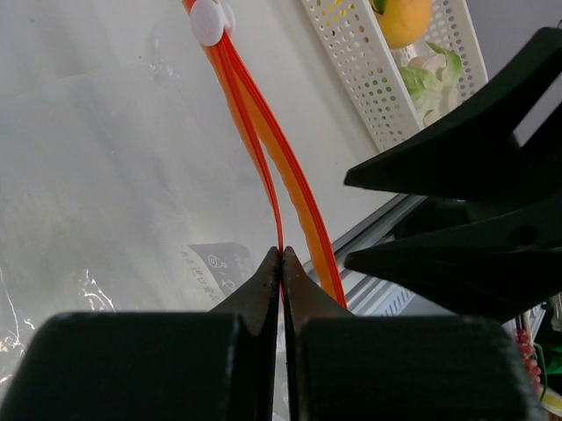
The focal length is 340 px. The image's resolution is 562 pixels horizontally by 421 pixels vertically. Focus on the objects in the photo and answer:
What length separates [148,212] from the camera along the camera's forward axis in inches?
10.62

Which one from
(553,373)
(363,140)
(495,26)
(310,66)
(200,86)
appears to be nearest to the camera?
(200,86)

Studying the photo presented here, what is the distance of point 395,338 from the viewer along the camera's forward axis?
3.2 centimetres

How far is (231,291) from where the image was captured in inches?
12.49

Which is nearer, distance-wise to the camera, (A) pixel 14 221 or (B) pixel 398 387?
(B) pixel 398 387

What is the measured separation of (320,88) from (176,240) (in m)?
0.244

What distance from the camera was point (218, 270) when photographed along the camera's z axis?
0.309m

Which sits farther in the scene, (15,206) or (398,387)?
(15,206)

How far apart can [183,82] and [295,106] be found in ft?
0.422

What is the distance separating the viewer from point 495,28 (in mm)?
643

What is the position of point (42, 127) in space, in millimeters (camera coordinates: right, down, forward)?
(-157, -53, 226)

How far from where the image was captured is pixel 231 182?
1.048 feet

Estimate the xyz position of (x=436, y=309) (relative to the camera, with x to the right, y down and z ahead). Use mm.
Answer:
(263, 170, 568)

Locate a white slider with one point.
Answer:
(211, 19)

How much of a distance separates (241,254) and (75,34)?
0.214m

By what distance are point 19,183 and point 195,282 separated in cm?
14.4

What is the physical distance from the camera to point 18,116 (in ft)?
0.715

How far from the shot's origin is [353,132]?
1.437 feet
